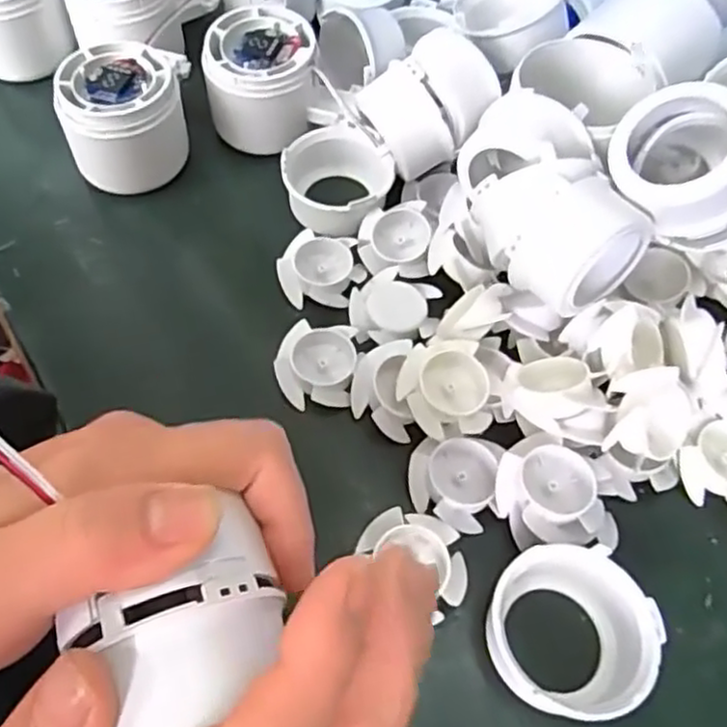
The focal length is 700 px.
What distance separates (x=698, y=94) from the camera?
0.863ft

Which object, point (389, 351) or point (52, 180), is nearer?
point (389, 351)

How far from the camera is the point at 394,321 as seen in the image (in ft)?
1.025

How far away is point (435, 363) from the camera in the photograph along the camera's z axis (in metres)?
0.296

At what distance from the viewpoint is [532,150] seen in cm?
27.5

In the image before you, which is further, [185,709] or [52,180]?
[52,180]

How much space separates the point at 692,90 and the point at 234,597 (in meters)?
0.241

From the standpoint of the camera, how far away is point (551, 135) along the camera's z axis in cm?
27.8

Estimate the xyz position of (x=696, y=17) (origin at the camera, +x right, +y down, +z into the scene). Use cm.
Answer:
(14.4, -15.0, 30.9)

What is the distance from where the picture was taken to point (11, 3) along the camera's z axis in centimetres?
34.6

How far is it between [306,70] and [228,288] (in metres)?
0.112

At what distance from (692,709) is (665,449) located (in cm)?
9.0

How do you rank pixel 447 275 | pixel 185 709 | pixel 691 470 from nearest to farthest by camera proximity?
pixel 185 709
pixel 691 470
pixel 447 275

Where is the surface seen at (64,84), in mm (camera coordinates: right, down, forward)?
(-140, -131, 312)

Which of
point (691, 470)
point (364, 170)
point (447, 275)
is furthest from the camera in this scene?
point (364, 170)

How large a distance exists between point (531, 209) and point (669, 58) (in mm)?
111

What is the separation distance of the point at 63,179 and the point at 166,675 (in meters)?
0.284

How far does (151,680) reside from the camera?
0.149m

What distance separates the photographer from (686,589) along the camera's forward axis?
0.276 metres

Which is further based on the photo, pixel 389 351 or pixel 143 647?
pixel 389 351

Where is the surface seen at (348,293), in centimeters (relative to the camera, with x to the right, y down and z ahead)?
(-0.7, -3.3, 32.3)

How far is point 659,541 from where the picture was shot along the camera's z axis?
28.4 centimetres

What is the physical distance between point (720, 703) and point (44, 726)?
23.0 cm
